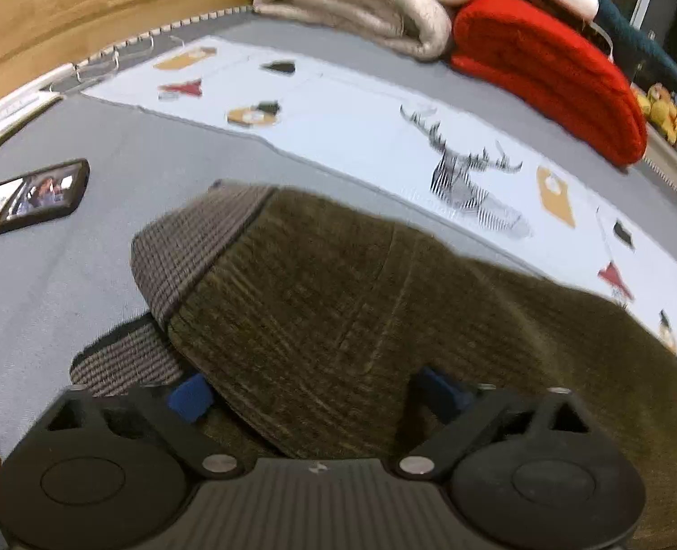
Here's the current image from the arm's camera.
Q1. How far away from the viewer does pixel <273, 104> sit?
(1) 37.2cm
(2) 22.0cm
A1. 1

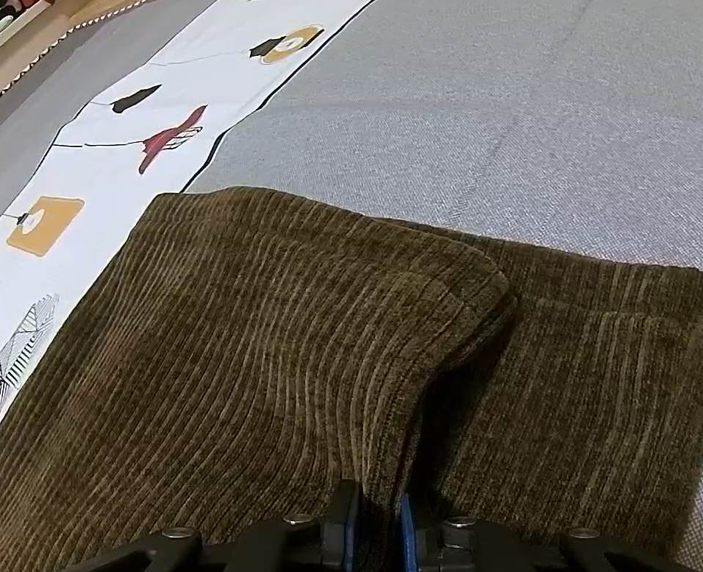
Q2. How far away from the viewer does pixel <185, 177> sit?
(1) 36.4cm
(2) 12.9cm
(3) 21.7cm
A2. 1

